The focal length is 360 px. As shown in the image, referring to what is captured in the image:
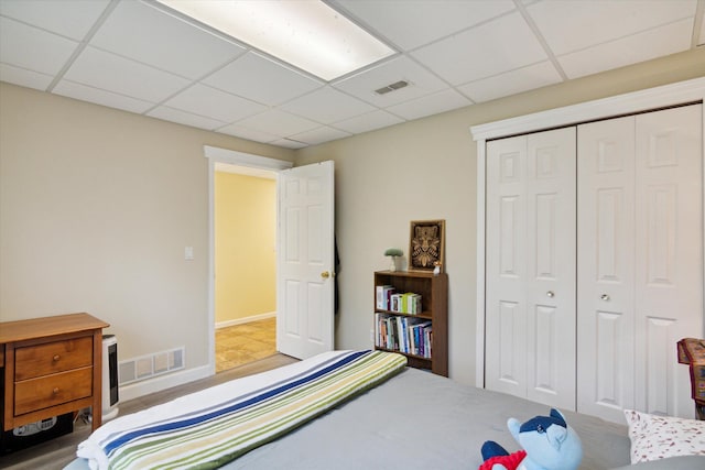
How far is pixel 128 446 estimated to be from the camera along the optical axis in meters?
1.13

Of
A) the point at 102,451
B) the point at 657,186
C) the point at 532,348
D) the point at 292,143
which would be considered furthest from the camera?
the point at 292,143

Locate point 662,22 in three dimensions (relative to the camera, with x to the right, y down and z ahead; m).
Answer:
(1.57, -1.08, 1.81)

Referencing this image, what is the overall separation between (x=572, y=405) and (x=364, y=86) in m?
2.64

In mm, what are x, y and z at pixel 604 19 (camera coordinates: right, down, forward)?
(1248, -1071, 1768)

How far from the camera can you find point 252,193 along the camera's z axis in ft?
19.9

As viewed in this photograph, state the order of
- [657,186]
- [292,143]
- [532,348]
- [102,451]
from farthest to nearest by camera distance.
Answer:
[292,143], [532,348], [657,186], [102,451]

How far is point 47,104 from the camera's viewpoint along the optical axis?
2.62 m

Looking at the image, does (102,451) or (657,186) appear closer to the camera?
(102,451)

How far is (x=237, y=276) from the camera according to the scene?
583 cm

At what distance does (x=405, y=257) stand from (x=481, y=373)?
1.17 meters

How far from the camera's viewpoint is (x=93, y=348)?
235cm

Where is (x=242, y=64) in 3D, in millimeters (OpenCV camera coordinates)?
(-673, -1049, 2189)

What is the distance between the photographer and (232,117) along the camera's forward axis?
3.14 metres

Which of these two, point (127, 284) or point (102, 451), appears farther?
point (127, 284)

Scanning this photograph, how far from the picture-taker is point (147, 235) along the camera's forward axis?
124 inches

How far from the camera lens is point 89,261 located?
2.83 metres

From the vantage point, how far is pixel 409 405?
1556mm

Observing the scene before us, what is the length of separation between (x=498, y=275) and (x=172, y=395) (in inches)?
115

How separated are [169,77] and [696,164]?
3281mm

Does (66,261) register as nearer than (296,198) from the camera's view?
Yes

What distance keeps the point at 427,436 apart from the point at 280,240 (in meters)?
3.31

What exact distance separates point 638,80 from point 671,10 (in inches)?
24.2
